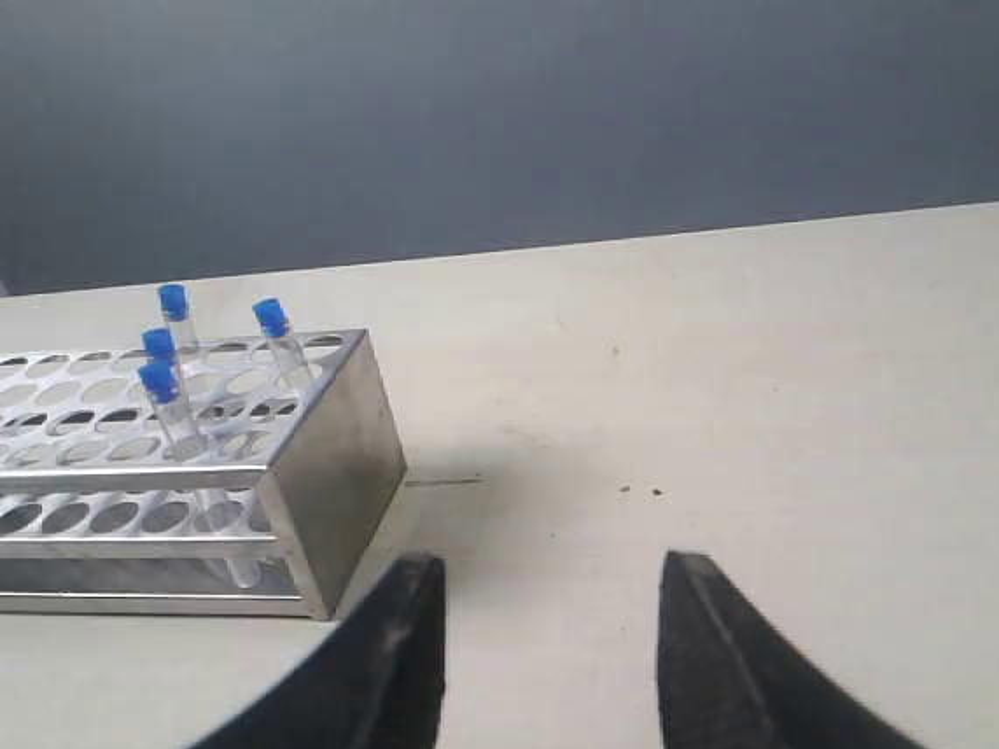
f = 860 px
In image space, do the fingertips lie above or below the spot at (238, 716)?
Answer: Above
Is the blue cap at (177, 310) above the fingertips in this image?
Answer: Yes
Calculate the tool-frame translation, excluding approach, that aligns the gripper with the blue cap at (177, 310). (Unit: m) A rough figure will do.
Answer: Left by 0.19 meters / down by 0.05 meters
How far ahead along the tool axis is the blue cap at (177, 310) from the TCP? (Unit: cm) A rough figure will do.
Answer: Roughly 32 centimeters
